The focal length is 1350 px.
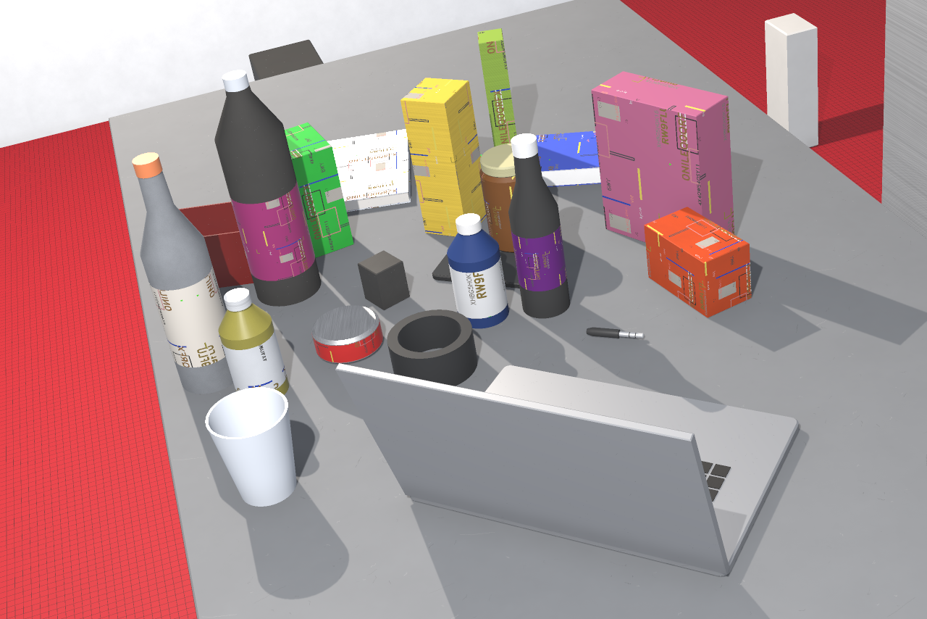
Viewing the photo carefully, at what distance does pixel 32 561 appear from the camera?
113.87 inches

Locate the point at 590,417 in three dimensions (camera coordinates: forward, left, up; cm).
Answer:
(114.1, -10.7, -9.1)

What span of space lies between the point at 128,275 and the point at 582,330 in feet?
8.268

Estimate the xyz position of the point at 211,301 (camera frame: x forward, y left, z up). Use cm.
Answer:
(158.9, 29.7, 0.9)

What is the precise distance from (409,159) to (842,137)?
2.223m

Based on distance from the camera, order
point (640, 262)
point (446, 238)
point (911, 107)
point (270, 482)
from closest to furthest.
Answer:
point (270, 482) < point (640, 262) < point (446, 238) < point (911, 107)

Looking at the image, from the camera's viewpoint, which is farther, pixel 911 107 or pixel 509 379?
pixel 911 107

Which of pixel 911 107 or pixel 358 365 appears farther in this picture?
pixel 911 107

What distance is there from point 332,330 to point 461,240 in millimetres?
194

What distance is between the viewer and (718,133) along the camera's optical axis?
165.1 cm

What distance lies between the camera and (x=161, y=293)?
1566mm

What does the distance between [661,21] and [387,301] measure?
3422mm

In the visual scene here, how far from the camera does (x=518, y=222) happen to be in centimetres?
160.1

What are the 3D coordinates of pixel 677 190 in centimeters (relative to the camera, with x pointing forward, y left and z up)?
(169.2, -26.8, 14.8)

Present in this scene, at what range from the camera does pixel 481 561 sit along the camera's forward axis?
1.325m

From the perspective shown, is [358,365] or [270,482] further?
[358,365]

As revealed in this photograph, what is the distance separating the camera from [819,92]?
13.840ft

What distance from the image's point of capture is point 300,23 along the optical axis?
4.909m

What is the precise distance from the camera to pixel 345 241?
188.8 cm

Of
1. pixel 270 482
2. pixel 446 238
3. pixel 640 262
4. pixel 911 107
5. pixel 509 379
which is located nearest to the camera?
pixel 270 482

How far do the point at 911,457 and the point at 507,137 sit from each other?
2.754 ft

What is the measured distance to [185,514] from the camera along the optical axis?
57.17 inches

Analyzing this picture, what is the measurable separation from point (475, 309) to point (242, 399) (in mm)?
338
